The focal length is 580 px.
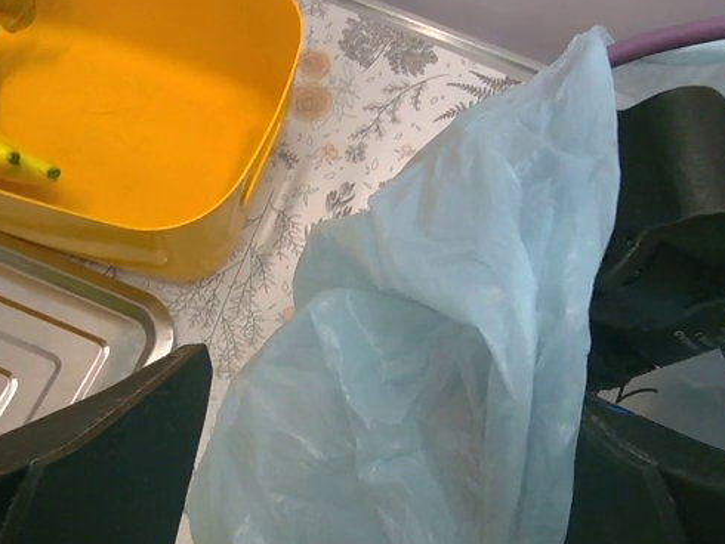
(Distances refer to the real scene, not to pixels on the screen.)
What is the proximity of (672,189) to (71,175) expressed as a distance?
0.431 meters

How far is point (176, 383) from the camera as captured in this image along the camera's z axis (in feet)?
0.409

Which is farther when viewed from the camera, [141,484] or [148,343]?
[148,343]

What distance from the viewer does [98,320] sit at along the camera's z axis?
40.7 centimetres

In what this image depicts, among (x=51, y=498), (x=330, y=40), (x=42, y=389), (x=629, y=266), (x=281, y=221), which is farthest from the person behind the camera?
(x=330, y=40)

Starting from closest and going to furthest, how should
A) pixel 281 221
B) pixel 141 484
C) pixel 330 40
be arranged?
1. pixel 141 484
2. pixel 281 221
3. pixel 330 40

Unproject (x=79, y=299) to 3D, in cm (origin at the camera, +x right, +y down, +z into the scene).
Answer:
(-20.3, 2.0, 41.1)

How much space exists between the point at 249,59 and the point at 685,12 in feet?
1.216

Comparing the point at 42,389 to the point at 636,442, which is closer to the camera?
the point at 636,442

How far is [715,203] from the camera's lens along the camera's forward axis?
0.131m

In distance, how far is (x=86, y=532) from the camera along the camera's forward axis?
0.083m

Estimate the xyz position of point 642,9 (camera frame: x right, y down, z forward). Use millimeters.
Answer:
(243, -227, 508)

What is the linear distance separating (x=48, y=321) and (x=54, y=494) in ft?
1.232

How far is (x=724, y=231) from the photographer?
0.456 feet

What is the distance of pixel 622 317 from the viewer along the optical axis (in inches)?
6.62

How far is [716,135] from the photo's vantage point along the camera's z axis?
139 millimetres

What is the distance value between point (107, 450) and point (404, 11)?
570 millimetres

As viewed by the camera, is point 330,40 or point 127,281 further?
point 330,40

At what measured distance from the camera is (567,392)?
10.5cm

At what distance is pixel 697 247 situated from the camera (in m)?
0.147

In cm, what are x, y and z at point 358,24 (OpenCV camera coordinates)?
(-0.3, -22.8, 54.0)

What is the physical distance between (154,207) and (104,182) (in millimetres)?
45

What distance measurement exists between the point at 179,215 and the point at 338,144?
0.142 metres
